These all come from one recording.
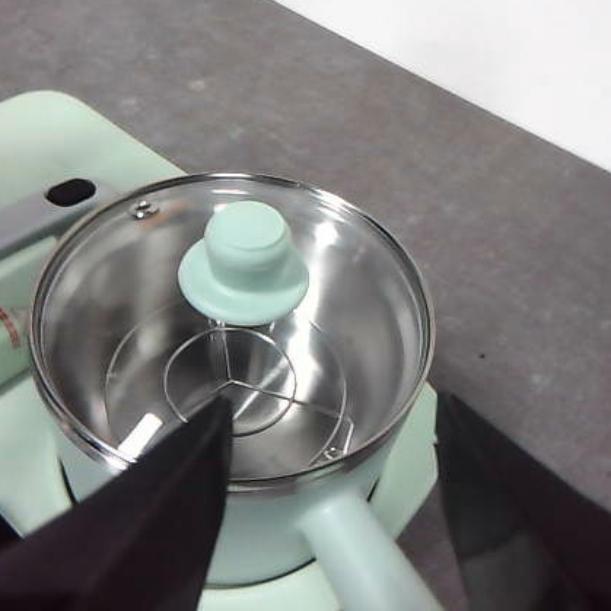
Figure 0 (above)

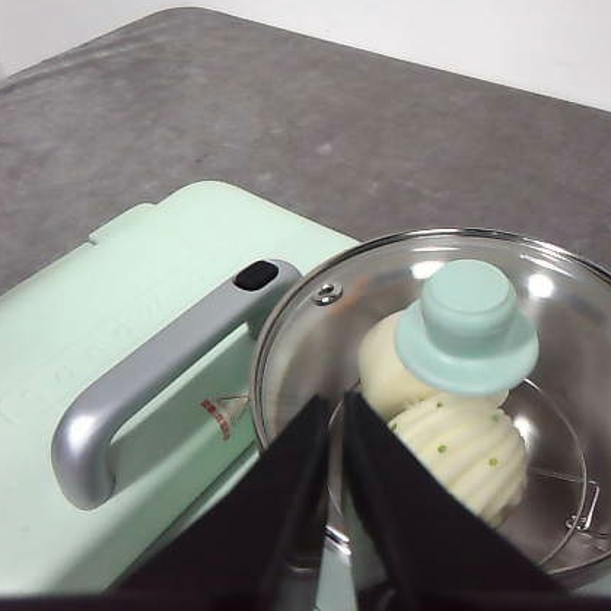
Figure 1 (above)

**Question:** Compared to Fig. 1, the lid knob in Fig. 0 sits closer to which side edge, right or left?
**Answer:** Left.

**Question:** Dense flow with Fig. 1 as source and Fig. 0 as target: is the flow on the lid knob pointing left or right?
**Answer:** Left.

